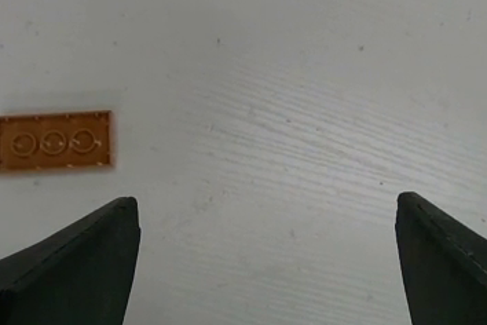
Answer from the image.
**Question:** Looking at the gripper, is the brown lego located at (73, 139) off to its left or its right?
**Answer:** Left for the brown lego located at (73, 139).

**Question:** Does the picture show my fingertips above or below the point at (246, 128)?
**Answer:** In the picture, the fingertips are below the point at (246, 128).

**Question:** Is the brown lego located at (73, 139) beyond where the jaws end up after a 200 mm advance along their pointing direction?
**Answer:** No.

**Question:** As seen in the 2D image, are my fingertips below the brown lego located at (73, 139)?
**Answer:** Yes.

